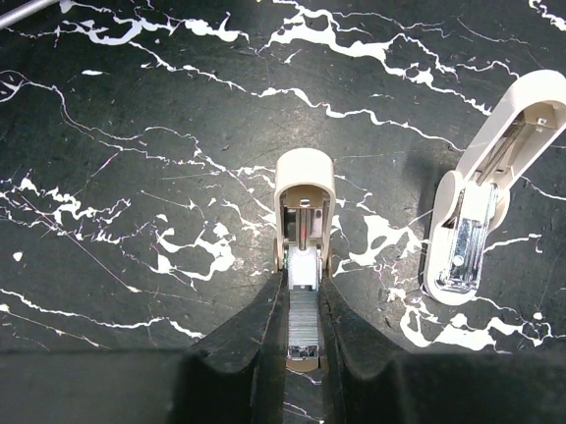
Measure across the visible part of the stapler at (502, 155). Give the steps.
Actual size ≈ 10.8 cm
Opposite edges: (427, 291), (551, 70)
Apparent size = √((551 - 427)² + (291 - 70)²) = 253 px
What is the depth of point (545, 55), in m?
0.21
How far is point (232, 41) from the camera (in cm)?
20.4
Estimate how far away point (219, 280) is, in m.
0.20
